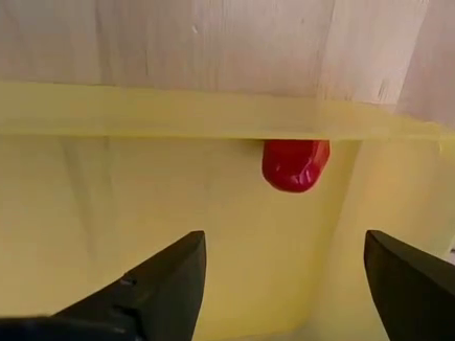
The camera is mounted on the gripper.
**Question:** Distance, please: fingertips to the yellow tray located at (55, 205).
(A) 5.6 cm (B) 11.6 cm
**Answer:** B

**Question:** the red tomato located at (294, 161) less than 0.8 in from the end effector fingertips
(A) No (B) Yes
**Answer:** A

